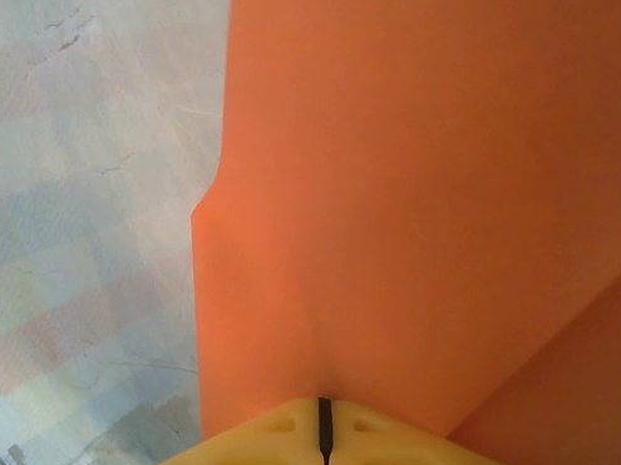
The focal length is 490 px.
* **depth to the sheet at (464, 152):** 2.3 inches.
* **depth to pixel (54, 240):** 6.0 inches.
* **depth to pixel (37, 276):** 6.9 inches.
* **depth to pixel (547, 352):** 2.4 inches.
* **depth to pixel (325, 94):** 2.7 inches.
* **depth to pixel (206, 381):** 4.7 inches.
